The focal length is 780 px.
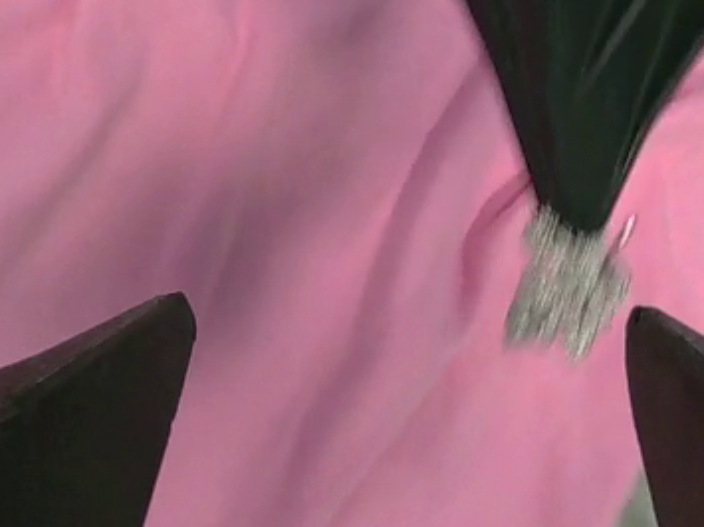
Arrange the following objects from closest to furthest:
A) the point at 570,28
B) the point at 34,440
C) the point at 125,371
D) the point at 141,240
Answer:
the point at 34,440, the point at 125,371, the point at 570,28, the point at 141,240

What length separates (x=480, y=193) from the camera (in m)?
0.318

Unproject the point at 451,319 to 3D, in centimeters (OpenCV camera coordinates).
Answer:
(3.8, 2.1, 29.5)

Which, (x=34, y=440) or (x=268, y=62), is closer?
(x=34, y=440)

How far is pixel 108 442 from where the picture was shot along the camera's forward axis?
11.9cm

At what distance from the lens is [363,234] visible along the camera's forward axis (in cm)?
29.7

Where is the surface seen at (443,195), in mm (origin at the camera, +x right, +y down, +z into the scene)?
(37, -27, 307)

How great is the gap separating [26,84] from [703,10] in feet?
0.678

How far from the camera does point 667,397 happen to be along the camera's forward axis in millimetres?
119

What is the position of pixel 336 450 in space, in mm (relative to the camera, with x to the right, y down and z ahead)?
(-5, 66, 278)

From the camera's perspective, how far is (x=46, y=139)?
26.0 centimetres

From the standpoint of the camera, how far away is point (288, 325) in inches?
11.10

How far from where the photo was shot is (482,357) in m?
0.311

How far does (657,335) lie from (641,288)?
22.9 centimetres

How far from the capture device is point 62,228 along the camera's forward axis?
0.260 meters

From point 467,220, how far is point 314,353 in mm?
84

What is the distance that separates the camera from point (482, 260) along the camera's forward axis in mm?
304

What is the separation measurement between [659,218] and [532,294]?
200 millimetres

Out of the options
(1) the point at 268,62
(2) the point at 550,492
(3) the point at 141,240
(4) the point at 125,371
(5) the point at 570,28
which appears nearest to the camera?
(4) the point at 125,371

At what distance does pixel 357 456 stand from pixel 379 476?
0.013 metres

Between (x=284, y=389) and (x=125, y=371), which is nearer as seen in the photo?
(x=125, y=371)

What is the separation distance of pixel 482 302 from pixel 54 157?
0.164 m

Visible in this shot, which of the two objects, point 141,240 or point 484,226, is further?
point 484,226
